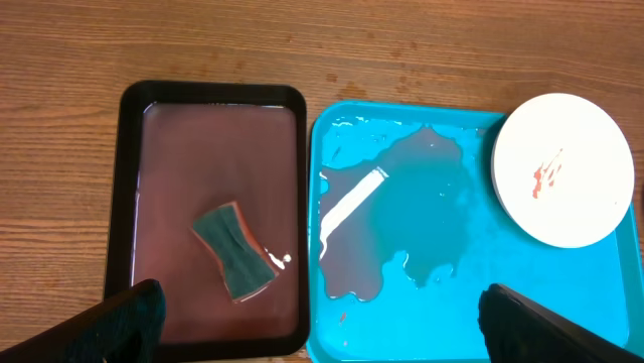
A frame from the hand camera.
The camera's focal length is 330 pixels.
Tell me the sideways distance I'd have to cover to line up with the dark-red tray near (201,151). (in inches) Positive means right.

-5.2

Going 19 inches along the direction the fingers point: short of the dark-red tray near (201,151) still?

no

